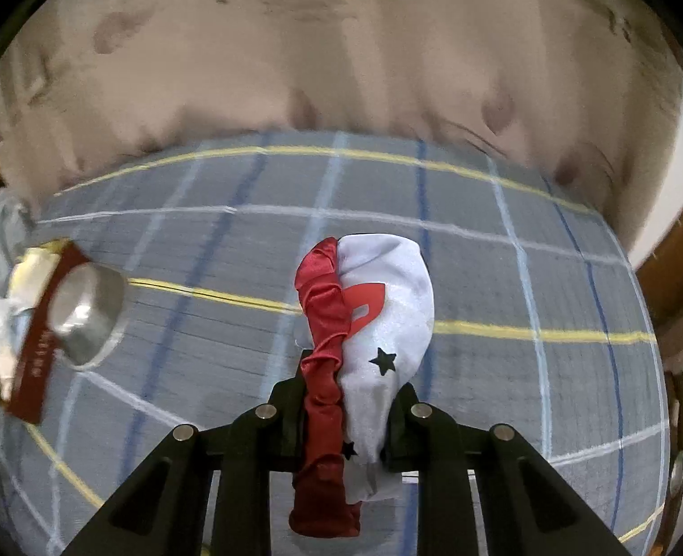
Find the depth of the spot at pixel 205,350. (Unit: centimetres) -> 19.0
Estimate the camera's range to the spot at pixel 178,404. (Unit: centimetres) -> 16.3
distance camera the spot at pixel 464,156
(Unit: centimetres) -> 32.7
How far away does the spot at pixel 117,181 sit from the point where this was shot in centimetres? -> 35.8
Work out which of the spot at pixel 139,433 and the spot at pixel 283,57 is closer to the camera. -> spot at pixel 139,433
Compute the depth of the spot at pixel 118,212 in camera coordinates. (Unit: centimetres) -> 30.6
